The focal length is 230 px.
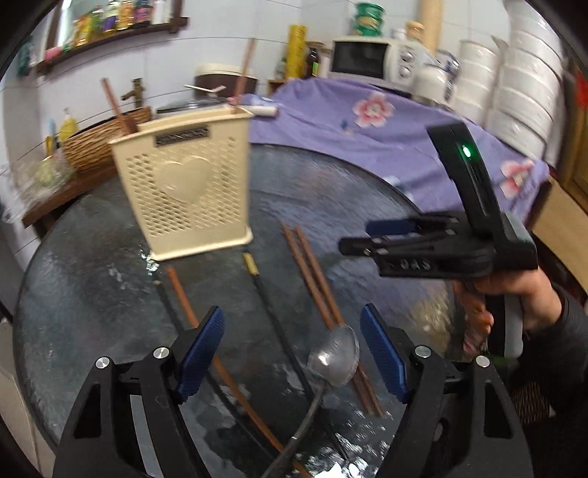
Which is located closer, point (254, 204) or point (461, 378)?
point (461, 378)

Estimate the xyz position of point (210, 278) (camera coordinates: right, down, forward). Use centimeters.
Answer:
(-9.1, 3.4, 23.4)

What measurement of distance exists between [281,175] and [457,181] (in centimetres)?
37.4

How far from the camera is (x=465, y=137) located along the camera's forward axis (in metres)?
0.10

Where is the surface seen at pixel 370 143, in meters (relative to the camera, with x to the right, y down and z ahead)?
(0.265, -0.360, 0.691)

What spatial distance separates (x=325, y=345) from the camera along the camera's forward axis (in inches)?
7.06

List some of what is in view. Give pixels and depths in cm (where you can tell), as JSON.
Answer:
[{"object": "microwave", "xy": [367, 54]}, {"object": "round glass table", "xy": [350, 191]}, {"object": "metal spoon", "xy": [334, 357], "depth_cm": 16.5}, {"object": "cream utensil holder", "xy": [187, 184], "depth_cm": 19.9}]

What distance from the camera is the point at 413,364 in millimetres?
68

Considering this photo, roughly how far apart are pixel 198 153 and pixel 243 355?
0.607 feet

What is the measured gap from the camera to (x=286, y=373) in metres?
0.17

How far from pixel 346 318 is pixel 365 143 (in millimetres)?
677

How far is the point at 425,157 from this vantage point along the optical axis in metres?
0.56

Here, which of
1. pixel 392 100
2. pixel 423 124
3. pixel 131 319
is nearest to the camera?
pixel 131 319

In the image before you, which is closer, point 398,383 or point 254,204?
point 398,383

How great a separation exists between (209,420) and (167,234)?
0.646 ft

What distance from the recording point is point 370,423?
0.13 meters

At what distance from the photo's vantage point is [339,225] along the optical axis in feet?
1.06

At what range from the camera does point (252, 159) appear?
20.22 inches
